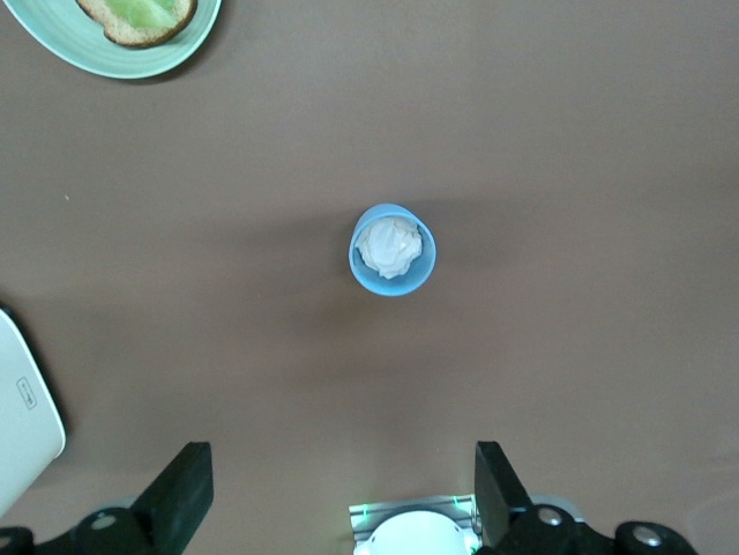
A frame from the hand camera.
Should the hand be moved left or right to match up with the blue cup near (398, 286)?
right

how much up/down does the arm need to go, in the tool frame, to face the blue cup straight on
(in meters)
up by 0.034

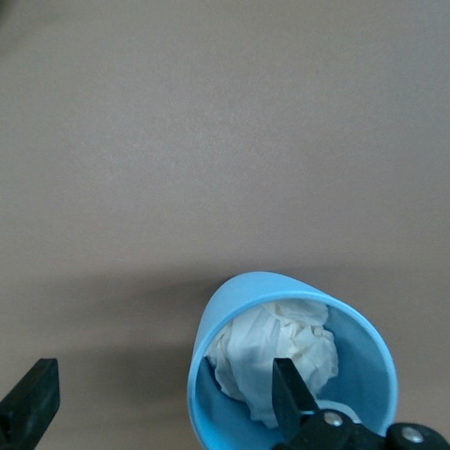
Should the hand be moved left or right to match up with the blue cup?
right

how much up/down does the arm need to go, in the tool frame, to face the blue cup straight on
(in meters)
down by 0.004

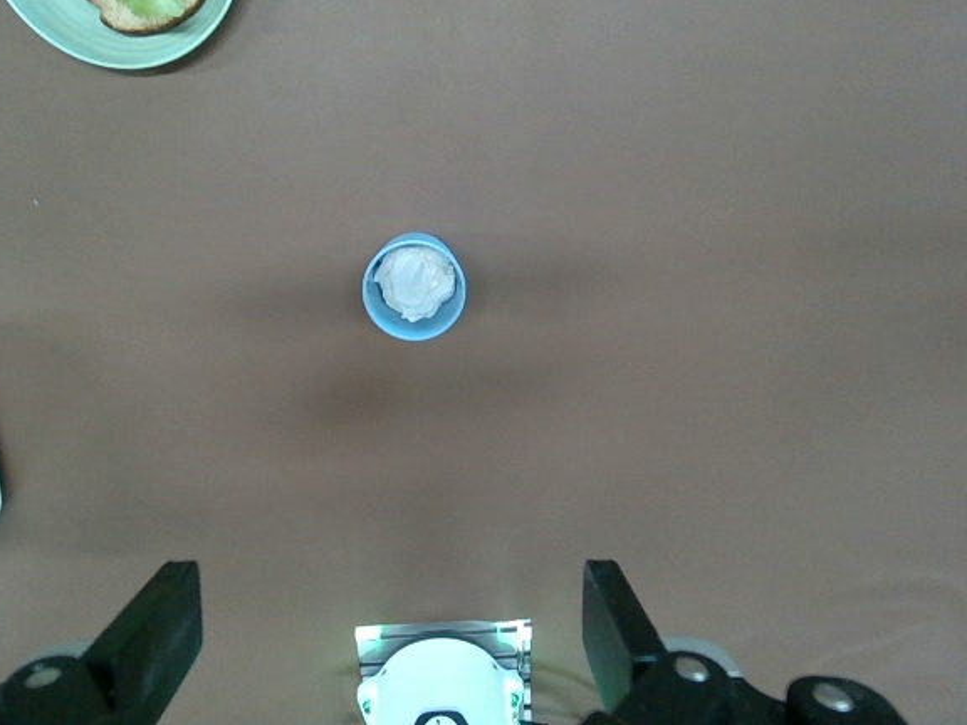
how much up/down does the arm need to go, in the tool frame, to face the blue cup near (413, 331) straight on
(in meters)
up by 0.029

